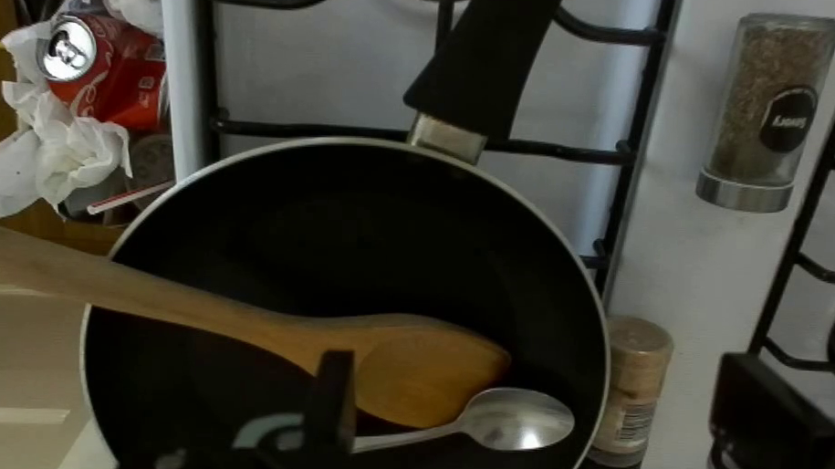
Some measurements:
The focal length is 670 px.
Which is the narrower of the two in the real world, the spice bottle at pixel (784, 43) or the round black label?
round black label
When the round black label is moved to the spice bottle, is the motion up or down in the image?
up
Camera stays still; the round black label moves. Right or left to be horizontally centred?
left
